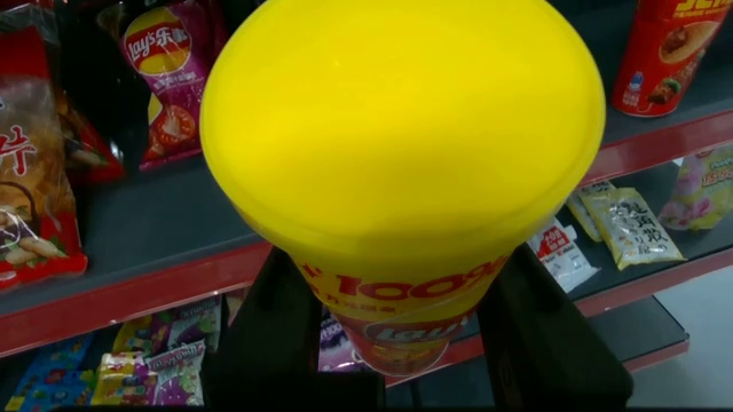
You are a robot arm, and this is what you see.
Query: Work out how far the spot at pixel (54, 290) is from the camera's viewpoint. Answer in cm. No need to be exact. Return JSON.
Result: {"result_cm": 35}
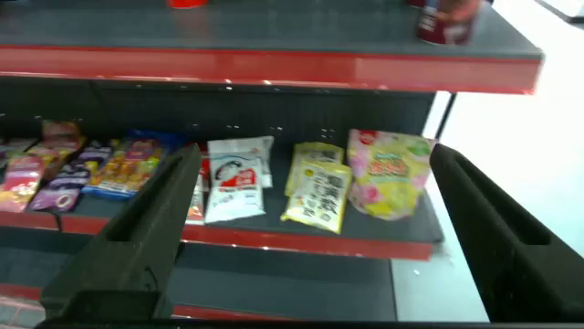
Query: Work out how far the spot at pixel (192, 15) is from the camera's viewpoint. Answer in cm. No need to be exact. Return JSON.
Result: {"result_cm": 47}
